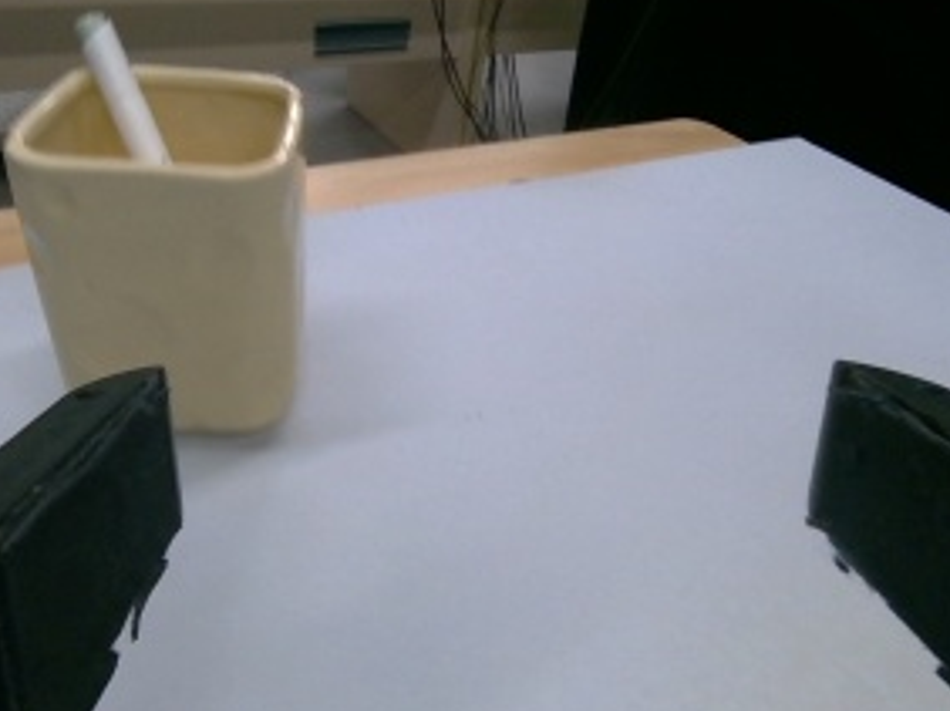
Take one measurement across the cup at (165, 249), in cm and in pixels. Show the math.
Real size ≈ 8.1 cm
Edges: (28, 249), (301, 249)
Size in pixels = 301 − 28 = 273 px
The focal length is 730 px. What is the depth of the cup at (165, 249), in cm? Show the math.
Distance = focal length × real size ÷ size in pixels = 730 × 8.1 ÷ 273 = 21.7 cm
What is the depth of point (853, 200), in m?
0.513
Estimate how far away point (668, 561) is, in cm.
25.5
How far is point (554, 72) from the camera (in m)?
2.078
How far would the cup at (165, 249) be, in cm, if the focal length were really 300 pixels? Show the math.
Distance = focal length × real size ÷ size in pixels = 300 × 8.1 ÷ 273 = 8.9 cm
